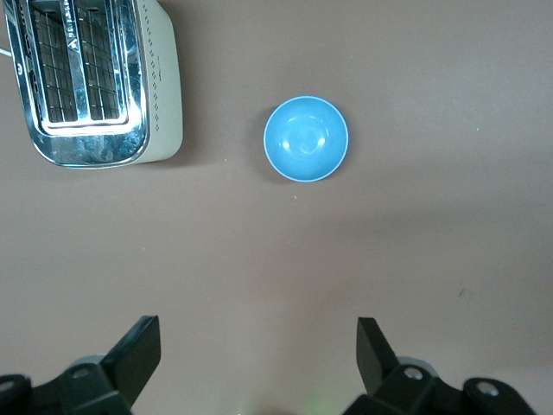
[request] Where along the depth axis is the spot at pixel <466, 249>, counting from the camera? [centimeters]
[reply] The spot at pixel <466, 249> sits about 62.1 centimeters away.
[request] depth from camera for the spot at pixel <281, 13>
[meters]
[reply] Close to 0.548 meters.
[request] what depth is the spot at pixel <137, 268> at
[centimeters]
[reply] The depth is 62.7 centimeters.
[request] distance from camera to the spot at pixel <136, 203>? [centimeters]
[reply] Around 60.4 centimeters.
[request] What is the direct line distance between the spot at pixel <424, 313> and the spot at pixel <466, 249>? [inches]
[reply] Roughly 5.7 inches.
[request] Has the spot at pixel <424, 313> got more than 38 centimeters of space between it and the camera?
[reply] Yes.
